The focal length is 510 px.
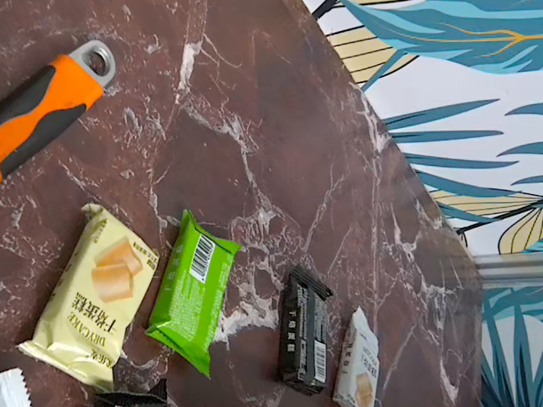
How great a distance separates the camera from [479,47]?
1.859 feet

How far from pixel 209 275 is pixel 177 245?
1.08 inches

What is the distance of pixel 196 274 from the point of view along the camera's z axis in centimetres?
29.8

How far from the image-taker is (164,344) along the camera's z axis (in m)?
0.288

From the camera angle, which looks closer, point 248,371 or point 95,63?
point 95,63

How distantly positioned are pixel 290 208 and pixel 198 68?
0.440 feet

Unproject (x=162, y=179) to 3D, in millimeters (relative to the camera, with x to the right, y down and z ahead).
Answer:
(-67, -14, 304)

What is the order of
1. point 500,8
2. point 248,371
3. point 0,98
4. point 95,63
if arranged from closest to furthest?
1. point 0,98
2. point 95,63
3. point 248,371
4. point 500,8

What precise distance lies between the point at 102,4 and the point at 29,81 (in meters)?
0.080

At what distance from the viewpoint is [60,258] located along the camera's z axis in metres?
0.234

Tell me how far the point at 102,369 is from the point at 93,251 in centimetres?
5.3

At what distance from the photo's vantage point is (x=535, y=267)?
0.872m

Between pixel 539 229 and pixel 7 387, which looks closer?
pixel 7 387

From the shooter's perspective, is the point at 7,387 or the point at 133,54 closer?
the point at 7,387

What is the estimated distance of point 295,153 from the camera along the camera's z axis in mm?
444

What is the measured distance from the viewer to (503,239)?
0.855 m

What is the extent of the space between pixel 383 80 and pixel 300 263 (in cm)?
26.1

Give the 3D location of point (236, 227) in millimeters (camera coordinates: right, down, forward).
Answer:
(-27, 16, 361)

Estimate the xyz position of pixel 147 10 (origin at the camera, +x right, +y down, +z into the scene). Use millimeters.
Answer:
(-78, -112, 311)

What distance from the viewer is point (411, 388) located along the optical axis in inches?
23.15

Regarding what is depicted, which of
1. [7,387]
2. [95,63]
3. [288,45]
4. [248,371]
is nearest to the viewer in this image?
[7,387]

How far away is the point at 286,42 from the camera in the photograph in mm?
455

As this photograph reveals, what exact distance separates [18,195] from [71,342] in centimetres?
6.9
